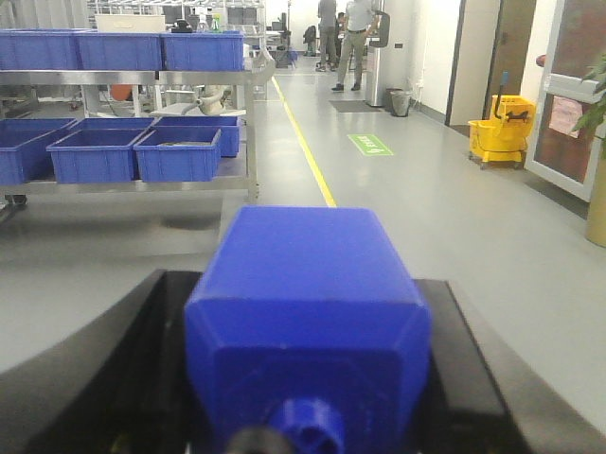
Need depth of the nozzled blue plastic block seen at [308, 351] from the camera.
0.07 m

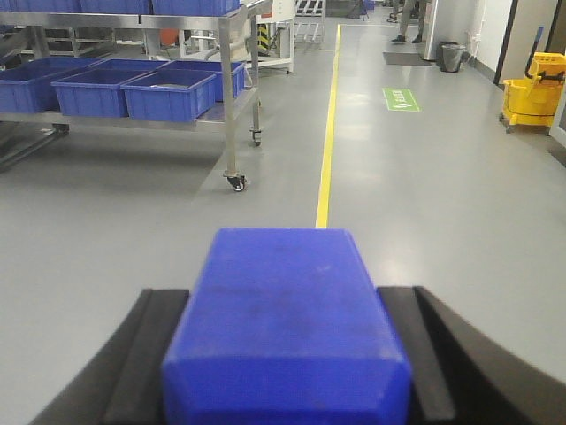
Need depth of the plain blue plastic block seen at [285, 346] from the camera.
0.07 m

